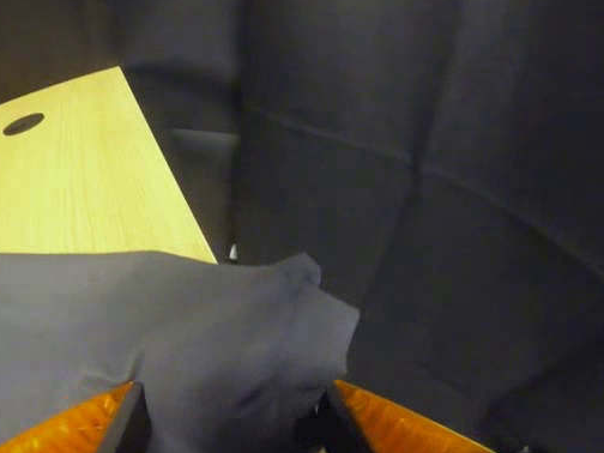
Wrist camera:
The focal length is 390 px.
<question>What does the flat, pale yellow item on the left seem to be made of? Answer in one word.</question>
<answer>Wood</answer>
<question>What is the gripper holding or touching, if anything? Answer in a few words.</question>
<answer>Apparently a grey cloth</answer>
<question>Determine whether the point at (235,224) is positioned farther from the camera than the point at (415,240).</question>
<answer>yes</answer>
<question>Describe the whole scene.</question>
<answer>A grey cloth fills the lower left of the view, just above two orange gripper fingers at the bottom edge. Behind it on the left is a flat, pale yellow board-like item with a dark oval mark or hole near its edge. The rest of the background is a dark, creased fabric.</answer>
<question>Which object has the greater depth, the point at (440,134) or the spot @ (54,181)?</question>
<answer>point at (440,134)</answer>
